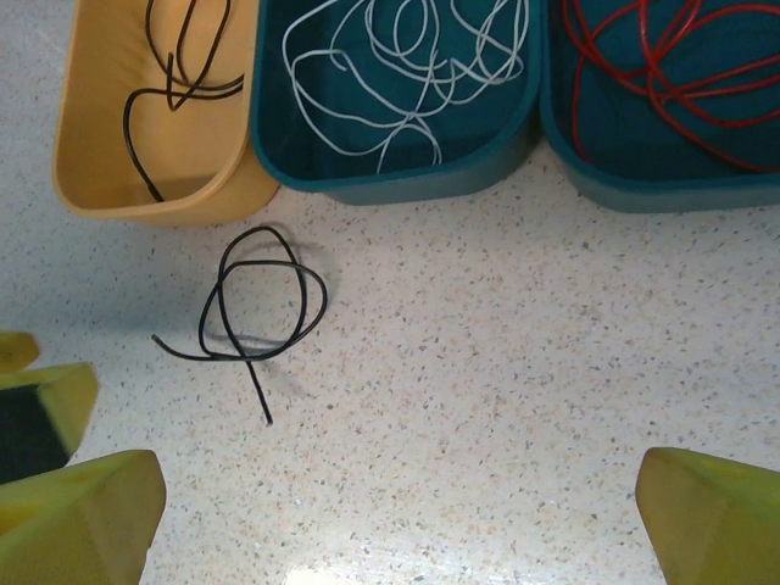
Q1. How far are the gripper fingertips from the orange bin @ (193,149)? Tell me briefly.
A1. From the end effector fingertips to the orange bin @ (193,149) it is 35.6cm.

